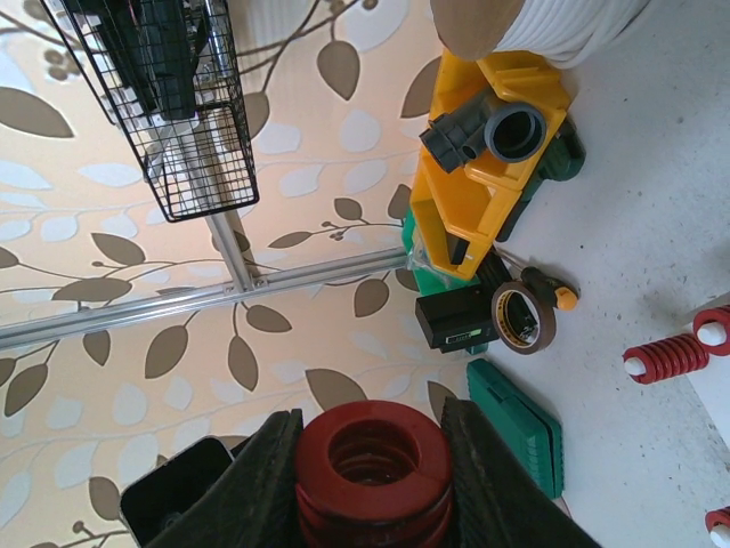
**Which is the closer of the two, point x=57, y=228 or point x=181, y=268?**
Point x=57, y=228.

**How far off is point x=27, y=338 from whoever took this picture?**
33.6 inches.

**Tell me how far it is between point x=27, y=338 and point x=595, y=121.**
39.9 inches.

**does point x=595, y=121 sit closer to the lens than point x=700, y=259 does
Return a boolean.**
False

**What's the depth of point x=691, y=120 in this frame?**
13.0 inches.

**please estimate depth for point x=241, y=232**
30.1 inches.

